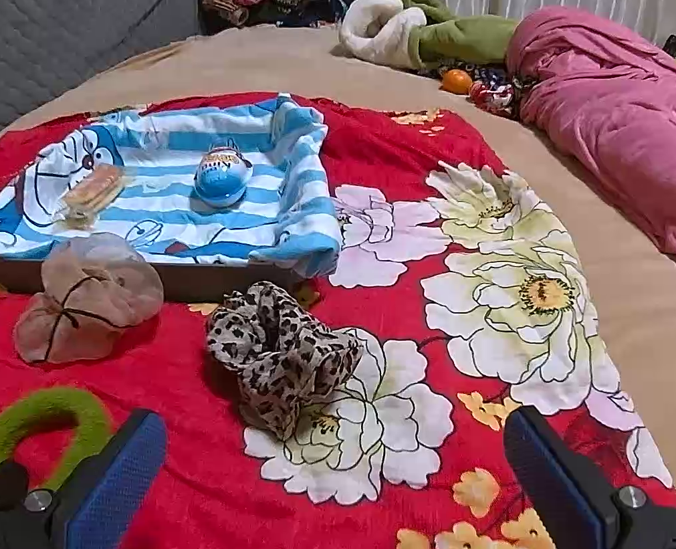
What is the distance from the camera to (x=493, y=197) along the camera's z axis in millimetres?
397

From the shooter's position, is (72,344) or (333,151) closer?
(72,344)

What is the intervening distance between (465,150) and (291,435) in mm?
371

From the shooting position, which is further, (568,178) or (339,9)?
(339,9)

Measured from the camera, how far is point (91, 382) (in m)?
0.203

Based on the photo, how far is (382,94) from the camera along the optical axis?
2.291 feet

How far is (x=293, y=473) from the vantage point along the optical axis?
0.175 meters

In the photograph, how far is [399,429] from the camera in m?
0.192

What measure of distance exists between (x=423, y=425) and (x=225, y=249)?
20.1 cm

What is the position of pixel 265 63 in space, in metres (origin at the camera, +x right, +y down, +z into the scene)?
(-0.171, -0.503, 0.878)

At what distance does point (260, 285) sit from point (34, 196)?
297 mm

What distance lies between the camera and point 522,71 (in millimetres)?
661

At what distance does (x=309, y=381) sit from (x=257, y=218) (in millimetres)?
208

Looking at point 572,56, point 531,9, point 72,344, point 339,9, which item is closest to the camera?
point 72,344

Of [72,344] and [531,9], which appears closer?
[72,344]

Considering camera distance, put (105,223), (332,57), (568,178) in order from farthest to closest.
(332,57) → (568,178) → (105,223)

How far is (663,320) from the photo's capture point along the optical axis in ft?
0.934

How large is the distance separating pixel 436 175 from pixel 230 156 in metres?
0.206

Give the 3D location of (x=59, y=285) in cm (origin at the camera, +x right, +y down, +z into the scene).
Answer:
(-17.1, 0.5, 21.0)

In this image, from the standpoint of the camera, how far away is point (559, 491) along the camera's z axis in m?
0.074

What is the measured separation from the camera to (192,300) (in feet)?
0.876

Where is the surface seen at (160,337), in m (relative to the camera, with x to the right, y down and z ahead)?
(-0.112, 0.039, 0.240)

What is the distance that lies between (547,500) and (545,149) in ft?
1.969
